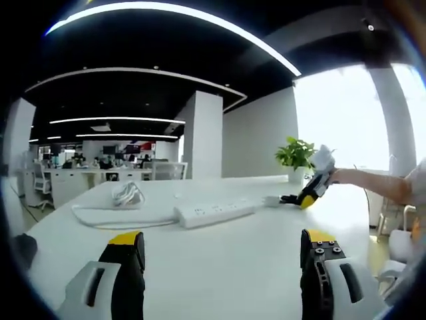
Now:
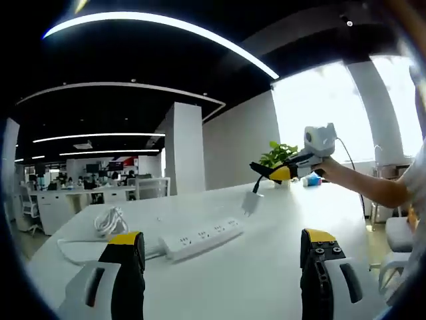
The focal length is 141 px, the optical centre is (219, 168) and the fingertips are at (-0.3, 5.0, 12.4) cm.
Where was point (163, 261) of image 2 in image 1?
[176, 227]
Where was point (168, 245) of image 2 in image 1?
[182, 213]
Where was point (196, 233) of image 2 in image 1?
[209, 206]
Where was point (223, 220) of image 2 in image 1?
[236, 199]
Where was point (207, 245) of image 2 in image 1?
[219, 218]
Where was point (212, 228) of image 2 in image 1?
[225, 204]
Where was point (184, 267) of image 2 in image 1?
[196, 235]
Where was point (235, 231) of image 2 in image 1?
[247, 210]
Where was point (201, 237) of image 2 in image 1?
[214, 210]
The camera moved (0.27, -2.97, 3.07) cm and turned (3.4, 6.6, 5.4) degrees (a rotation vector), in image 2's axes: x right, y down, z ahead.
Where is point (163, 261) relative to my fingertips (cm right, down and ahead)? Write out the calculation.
Match in image 1: (176, 227)
Lens distortion: too large to triangulate
Depth ≈ 20.3 cm
Right of the camera ≈ -10.3 cm
Down from the camera ≈ 17.1 cm
From the fingertips = (right, down, depth) - fingertips = (-10.3, 17.1, 20.3) - (-0.3, 5.0, 12.4) = (-10.0, 12.1, 7.9) cm
Would the fingertips close on that exact spot? no
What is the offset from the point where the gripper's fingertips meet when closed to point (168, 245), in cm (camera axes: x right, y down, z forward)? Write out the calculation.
Match in image 1: (182, 213)
Lens distortion: too large to triangulate
Depth ≈ 22.4 cm
Right of the camera ≈ -9.5 cm
Down from the camera ≈ 14.5 cm
From the fingertips = (right, down, depth) - fingertips = (-9.5, 14.5, 22.4) - (-0.3, 5.0, 12.4) = (-9.2, 9.5, 10.0) cm
Would the fingertips close on that exact spot? no
